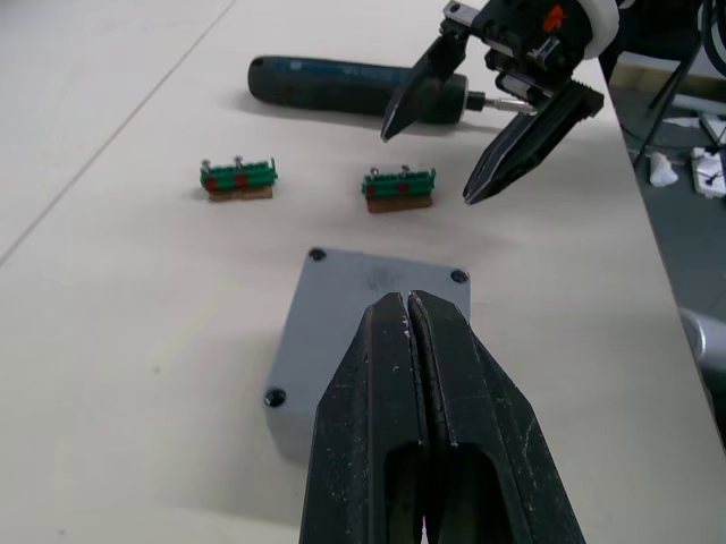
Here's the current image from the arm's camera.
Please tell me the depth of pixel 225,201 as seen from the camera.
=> 293 millimetres
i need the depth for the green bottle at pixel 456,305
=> Green bottle not visible
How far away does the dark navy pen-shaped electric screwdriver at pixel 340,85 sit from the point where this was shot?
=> 341 millimetres
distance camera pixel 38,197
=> 290 millimetres
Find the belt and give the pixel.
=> Not in the image
